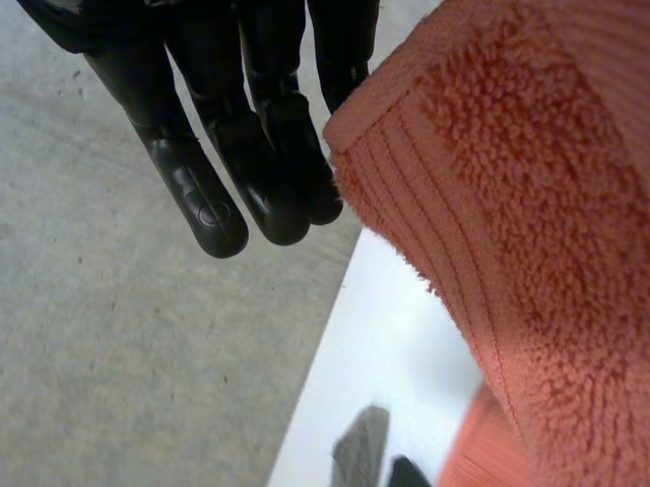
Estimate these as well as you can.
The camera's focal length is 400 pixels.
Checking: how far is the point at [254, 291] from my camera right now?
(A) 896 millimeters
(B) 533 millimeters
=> B
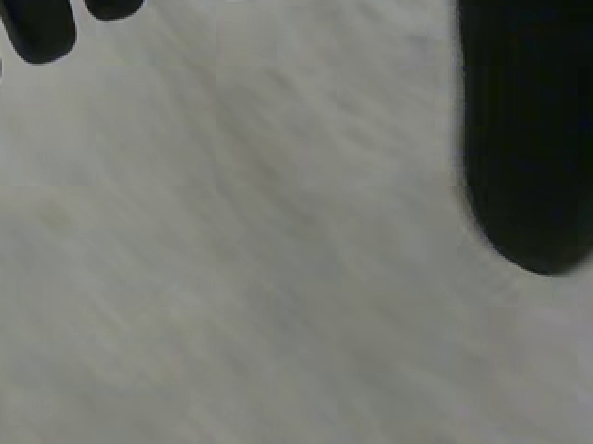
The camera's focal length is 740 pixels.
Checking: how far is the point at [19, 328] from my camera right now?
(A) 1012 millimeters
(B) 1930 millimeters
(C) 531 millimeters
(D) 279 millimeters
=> C
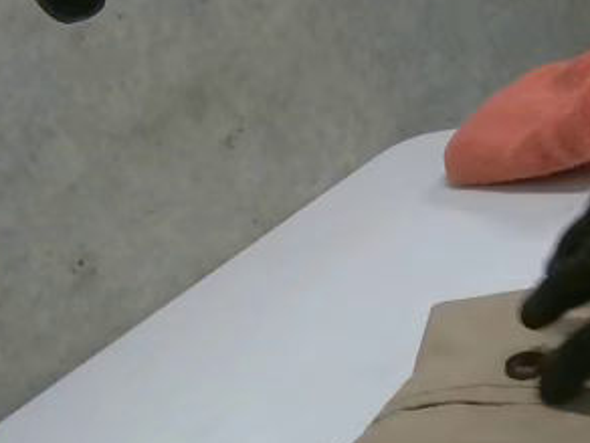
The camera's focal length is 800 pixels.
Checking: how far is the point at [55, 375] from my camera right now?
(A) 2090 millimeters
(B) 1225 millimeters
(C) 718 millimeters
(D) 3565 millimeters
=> C
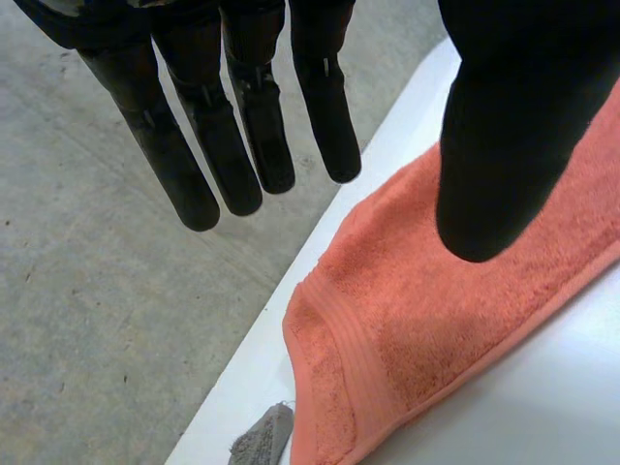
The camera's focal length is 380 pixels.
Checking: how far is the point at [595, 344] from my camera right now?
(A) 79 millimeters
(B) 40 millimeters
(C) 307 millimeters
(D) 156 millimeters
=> D
